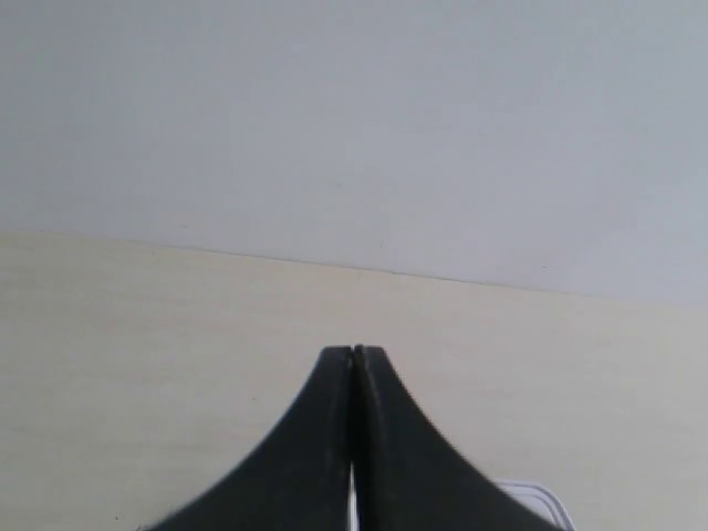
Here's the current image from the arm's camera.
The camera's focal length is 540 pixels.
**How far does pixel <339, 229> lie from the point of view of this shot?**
That's 0.694 m.

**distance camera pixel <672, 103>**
It's about 0.632 m away.

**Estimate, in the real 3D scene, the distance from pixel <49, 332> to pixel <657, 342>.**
That's roughly 0.762 m.

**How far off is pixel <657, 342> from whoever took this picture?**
0.771 m, roughly.

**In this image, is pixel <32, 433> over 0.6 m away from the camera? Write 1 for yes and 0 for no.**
0

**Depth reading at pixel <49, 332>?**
Somewhere near 0.538 m.

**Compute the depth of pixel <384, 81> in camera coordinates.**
0.578 m, roughly.

